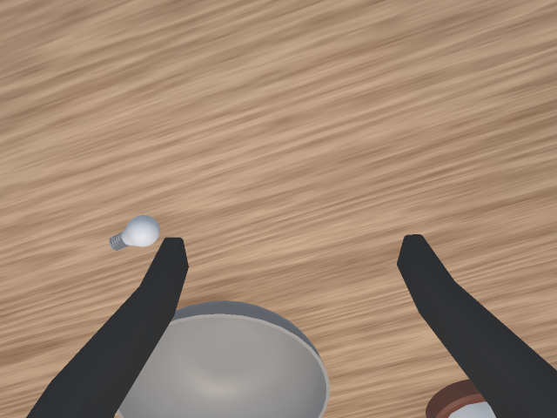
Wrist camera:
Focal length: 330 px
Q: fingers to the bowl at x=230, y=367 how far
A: 22.3 cm
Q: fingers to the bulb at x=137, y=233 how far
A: 13.7 cm
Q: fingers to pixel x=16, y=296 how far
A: 27.3 cm
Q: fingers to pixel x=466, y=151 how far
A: 17.5 cm
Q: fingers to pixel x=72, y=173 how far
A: 18.7 cm
